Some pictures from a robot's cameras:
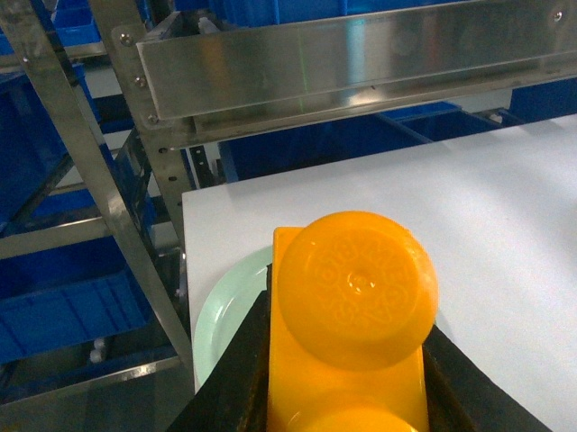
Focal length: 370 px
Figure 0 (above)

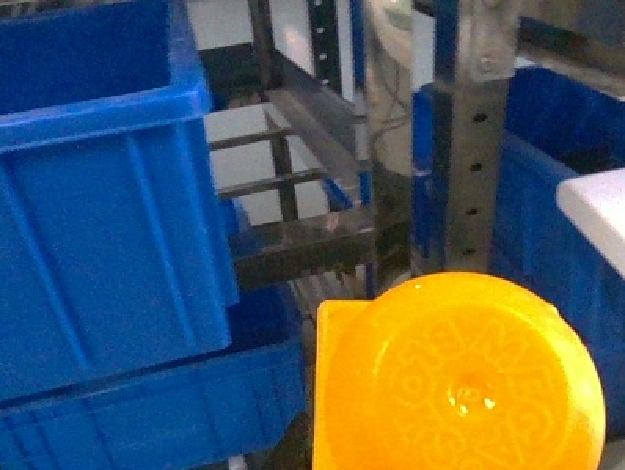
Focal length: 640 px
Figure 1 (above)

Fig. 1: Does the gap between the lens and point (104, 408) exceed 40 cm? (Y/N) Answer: Y.
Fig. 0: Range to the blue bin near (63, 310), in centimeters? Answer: 79.9 cm.
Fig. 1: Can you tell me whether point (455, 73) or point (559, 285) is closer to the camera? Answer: Point (455, 73).
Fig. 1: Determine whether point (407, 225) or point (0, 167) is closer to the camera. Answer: Point (0, 167).
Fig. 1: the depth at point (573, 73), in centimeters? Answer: 47.3 cm.
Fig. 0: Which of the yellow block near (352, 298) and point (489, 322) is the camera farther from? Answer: Point (489, 322).
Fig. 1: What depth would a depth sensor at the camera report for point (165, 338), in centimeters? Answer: 39.9 cm.
